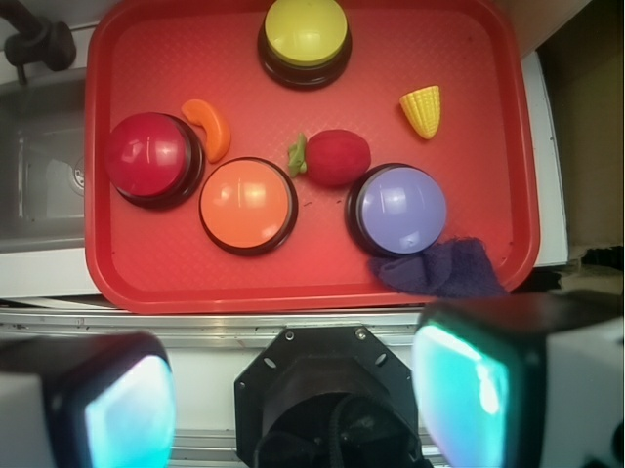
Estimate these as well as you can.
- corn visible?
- Yes
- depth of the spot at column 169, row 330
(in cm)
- Somewhere near 28.9 centimeters.
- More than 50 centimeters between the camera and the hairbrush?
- I don't see any hairbrush in this image.
